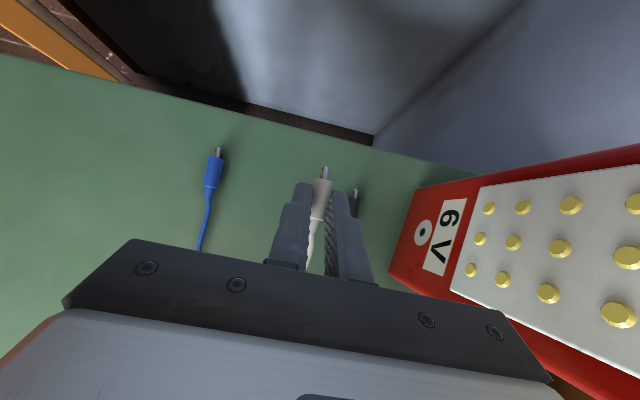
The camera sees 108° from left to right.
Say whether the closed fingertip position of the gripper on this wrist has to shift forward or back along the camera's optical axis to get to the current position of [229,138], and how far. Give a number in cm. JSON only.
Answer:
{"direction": "forward", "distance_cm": 5.8}

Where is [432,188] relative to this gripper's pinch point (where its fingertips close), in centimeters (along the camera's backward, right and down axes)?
(-4.6, 9.7, -1.0)

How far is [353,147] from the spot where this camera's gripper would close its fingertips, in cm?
9.6

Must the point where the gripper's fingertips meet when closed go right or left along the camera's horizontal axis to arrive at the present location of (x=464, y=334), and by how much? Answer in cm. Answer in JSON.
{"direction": "right", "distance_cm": 3.9}

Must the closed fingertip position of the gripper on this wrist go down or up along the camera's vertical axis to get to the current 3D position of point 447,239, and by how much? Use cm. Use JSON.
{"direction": "down", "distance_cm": 2.7}

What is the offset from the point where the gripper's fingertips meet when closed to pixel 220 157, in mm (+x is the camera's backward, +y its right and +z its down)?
(-56, -89, -38)

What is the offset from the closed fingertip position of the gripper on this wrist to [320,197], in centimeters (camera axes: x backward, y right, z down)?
(0.6, 0.1, -0.1)

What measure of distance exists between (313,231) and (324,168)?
4.1cm

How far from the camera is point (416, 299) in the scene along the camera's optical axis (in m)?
0.07

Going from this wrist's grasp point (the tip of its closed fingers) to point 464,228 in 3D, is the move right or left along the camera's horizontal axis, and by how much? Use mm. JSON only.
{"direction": "right", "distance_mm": 92}

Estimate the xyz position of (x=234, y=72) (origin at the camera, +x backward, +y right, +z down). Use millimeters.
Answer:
(-804, -296, -442)

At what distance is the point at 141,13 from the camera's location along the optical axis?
61.8 centimetres

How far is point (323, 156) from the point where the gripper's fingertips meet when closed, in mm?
81

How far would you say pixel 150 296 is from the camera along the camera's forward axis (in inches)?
1.92

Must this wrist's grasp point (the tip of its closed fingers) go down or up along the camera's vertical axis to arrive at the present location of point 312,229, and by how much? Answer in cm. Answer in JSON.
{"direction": "down", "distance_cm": 1.9}

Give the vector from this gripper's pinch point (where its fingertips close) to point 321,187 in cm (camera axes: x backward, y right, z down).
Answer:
(0.6, 0.2, -0.8)

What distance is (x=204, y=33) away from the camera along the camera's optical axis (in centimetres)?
64.4

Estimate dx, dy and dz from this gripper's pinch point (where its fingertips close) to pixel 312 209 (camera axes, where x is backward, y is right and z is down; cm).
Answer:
(0.6, -0.4, 0.6)
